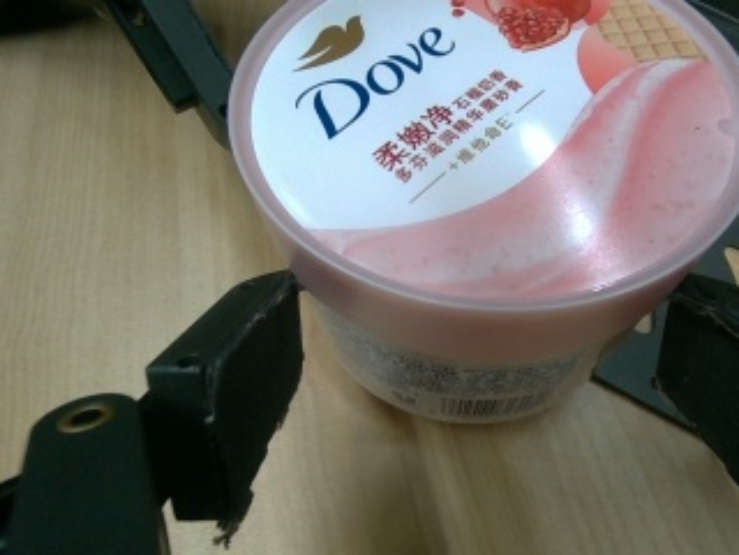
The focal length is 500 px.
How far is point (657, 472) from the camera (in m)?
0.14
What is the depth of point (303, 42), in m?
0.08
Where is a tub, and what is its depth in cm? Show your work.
Pixel: (495, 163)
Opposite edges: (262, 211), (737, 211)
Span in pixels = 737 − 262 = 475 px
Actual span ≈ 6.6 cm
Depth = focal length × actual span ÷ span in pixels = 500 × 6.6 ÷ 475 = 6.9 cm
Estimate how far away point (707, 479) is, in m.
0.14
